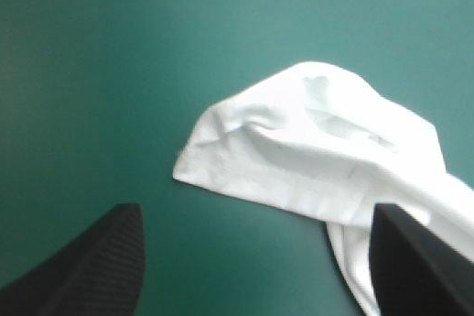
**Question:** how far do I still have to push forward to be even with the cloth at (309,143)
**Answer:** ~0.159 m

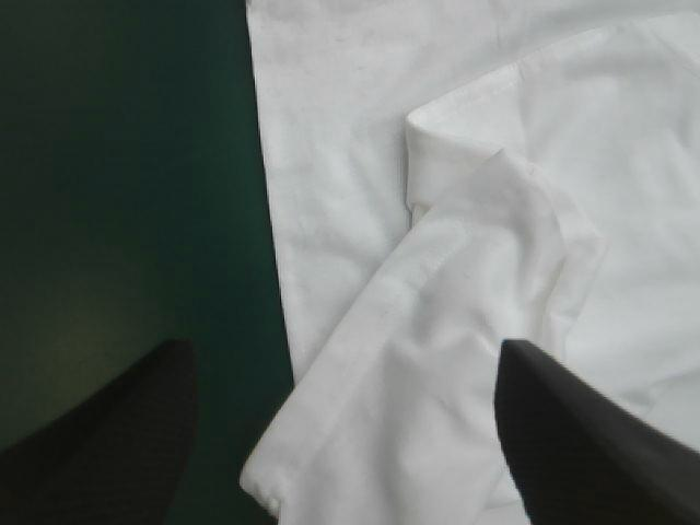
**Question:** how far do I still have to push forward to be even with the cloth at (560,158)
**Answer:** ~0.149 m

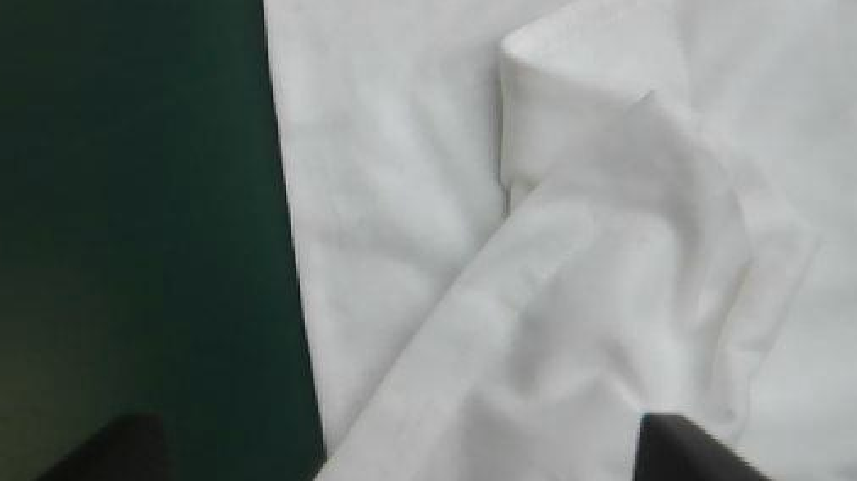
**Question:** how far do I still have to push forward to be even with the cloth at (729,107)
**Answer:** ~0.148 m

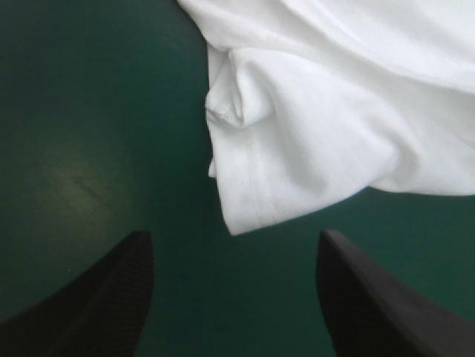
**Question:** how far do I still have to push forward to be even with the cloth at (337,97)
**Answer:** ~0.082 m

